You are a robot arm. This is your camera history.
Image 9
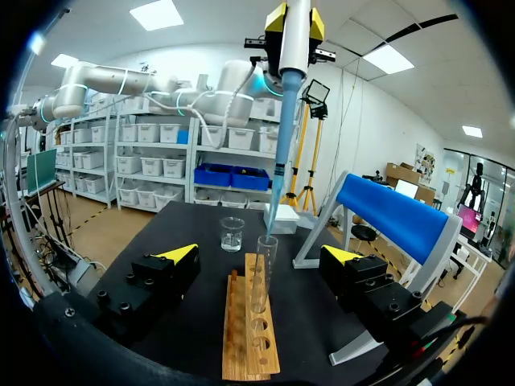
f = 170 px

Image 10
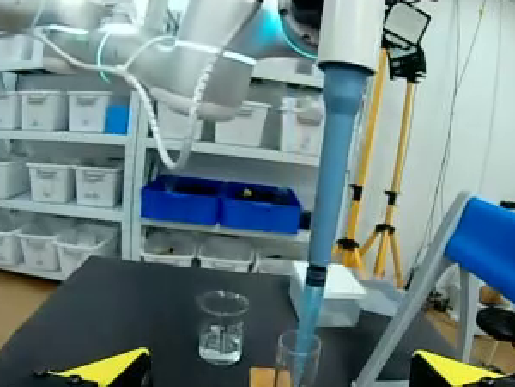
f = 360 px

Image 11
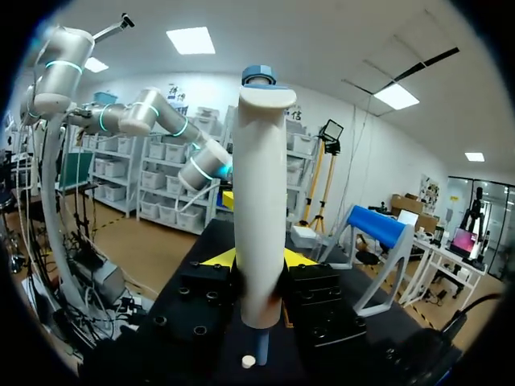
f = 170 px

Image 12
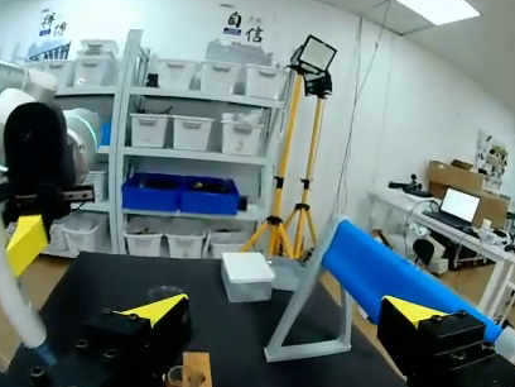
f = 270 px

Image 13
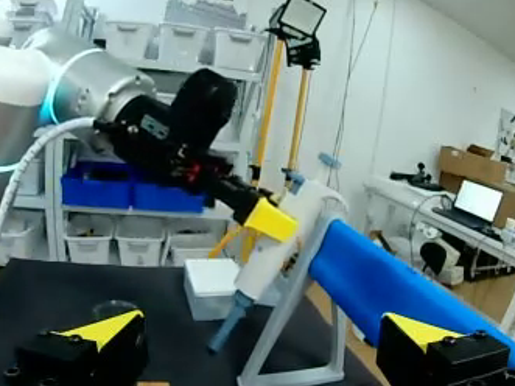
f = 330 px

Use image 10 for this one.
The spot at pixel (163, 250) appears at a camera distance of 7ft.
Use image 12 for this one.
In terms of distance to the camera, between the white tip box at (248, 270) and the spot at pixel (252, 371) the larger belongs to the white tip box at (248, 270).
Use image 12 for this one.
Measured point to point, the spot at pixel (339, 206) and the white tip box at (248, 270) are 8ft apart.
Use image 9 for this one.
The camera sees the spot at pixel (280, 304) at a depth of 1ft.
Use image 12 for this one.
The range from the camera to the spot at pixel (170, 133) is 6ft.
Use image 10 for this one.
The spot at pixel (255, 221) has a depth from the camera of 6ft.
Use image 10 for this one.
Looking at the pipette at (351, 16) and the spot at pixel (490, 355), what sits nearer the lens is the pipette at (351, 16).
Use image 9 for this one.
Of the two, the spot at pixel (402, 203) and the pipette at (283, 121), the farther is the spot at pixel (402, 203).
